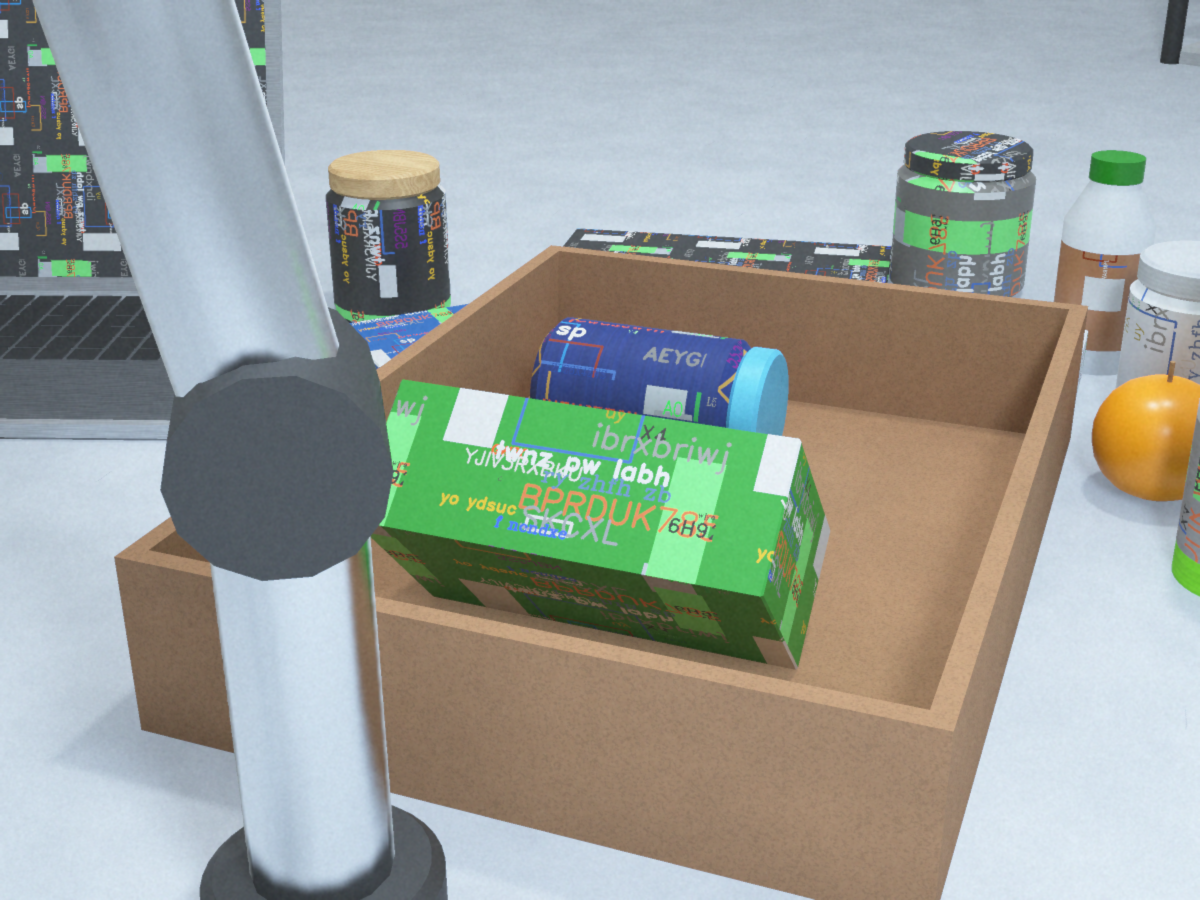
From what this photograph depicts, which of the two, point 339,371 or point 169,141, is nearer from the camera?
point 169,141

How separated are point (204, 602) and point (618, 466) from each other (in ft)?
0.52

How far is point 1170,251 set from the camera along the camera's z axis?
0.80 m

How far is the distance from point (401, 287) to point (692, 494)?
450 mm

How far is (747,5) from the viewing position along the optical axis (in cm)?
215.5

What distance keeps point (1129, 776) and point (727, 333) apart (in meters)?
0.38

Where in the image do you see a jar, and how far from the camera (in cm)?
[387, 234], 94.9 cm

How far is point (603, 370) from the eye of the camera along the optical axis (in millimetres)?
757

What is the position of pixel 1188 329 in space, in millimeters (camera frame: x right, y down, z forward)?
(296, -61, 777)

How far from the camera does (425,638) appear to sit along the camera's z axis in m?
0.52

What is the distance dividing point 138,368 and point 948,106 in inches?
37.83

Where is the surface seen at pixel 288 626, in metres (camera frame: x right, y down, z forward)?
(-0.082, 0.046, 0.404)

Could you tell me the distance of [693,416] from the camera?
2.430 ft

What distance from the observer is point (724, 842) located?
0.50 m

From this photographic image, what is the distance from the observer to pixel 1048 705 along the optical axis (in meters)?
0.60

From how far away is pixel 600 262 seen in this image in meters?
0.88

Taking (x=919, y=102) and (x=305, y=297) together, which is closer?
(x=305, y=297)

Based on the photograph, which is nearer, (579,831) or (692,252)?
(579,831)
